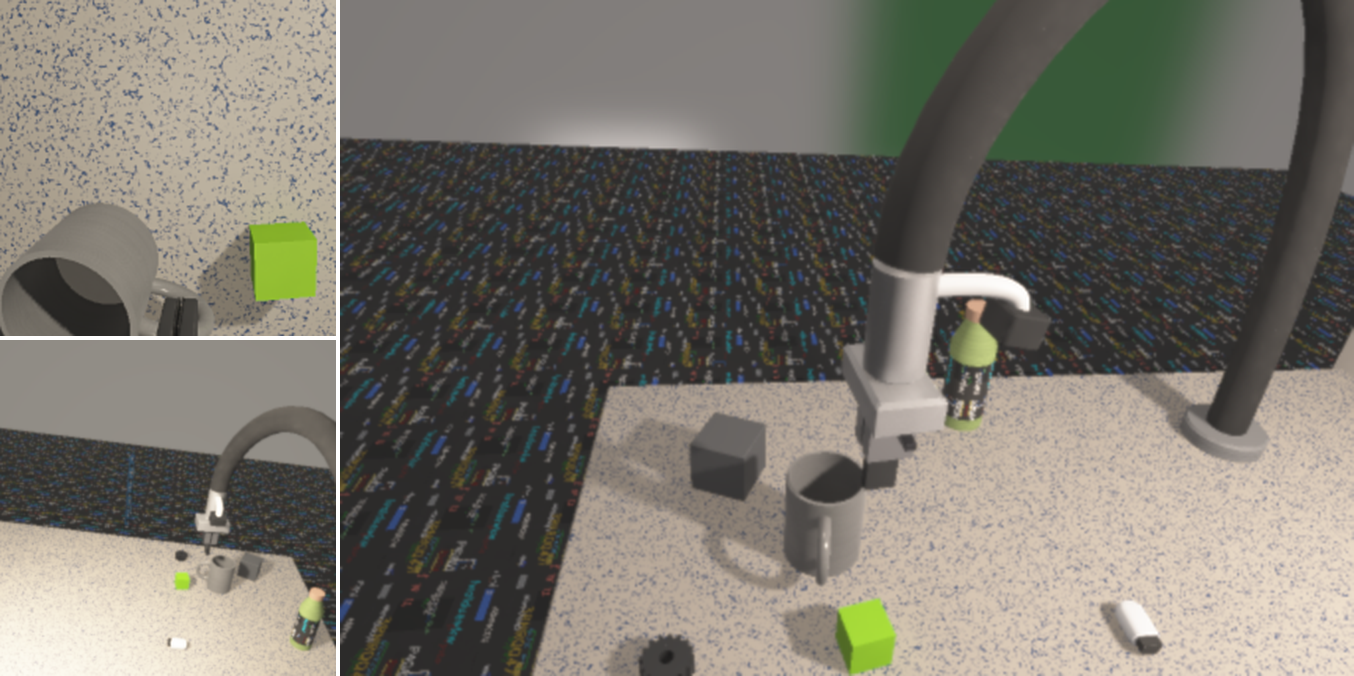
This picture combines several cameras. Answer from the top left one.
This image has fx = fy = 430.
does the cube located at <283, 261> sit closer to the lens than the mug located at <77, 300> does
yes
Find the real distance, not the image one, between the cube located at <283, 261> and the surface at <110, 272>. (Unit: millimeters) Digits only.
94
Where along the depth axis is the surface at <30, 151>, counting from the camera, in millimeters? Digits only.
256
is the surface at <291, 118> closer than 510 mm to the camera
yes
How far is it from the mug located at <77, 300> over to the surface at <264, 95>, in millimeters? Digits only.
168
